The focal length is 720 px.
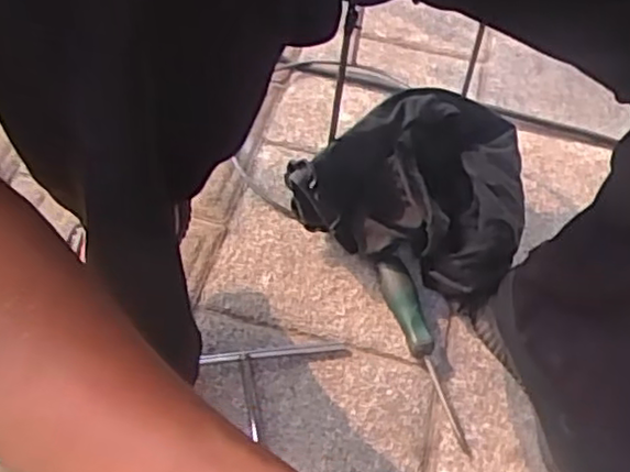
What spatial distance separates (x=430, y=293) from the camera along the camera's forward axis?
74.8cm

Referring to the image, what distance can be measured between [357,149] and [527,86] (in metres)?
0.371

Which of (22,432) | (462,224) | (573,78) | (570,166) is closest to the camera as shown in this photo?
(22,432)

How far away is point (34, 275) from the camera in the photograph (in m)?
0.260

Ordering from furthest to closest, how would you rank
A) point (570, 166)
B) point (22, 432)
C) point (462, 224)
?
point (570, 166) > point (462, 224) > point (22, 432)

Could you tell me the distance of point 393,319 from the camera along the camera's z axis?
72.0 centimetres

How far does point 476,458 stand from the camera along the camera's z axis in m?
0.636

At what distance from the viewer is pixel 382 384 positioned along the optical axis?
2.222 ft

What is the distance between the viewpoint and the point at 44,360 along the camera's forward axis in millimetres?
249

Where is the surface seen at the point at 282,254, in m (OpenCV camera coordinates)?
(-0.035, 0.021, 0.760)

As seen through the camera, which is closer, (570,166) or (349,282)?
(349,282)

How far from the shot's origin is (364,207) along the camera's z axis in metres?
0.744

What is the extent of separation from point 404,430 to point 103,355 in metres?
0.442

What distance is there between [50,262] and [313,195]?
44.7 cm

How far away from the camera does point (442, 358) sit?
698mm

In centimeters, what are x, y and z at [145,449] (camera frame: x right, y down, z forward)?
(-6.0, 7.5, 24.5)

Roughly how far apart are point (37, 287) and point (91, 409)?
4.9 centimetres

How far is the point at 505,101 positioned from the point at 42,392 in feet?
2.686

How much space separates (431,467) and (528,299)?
0.172 meters

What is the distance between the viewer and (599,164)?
0.896 meters

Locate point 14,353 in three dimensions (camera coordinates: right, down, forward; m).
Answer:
(-0.107, 0.042, 0.248)

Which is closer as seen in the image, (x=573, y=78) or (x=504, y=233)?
(x=504, y=233)

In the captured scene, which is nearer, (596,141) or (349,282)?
(349,282)
